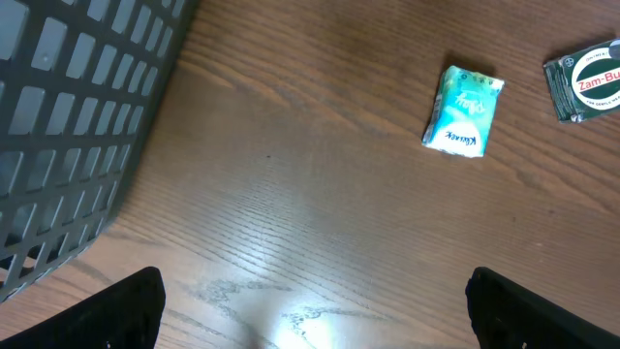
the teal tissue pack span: 75 millimetres.
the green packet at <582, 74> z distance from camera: 285 millimetres.
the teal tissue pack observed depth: 282 millimetres.
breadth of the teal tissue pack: 52 millimetres.
